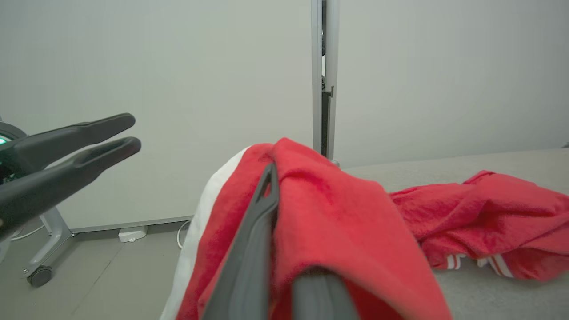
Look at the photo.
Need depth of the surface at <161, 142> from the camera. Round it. around 0.70 m
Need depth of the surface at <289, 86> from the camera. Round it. around 0.67 m
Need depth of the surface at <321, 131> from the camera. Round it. around 0.76 m
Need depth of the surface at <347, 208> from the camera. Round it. around 0.08 m
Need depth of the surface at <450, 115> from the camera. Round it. around 0.77 m
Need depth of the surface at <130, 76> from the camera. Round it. around 0.62 m
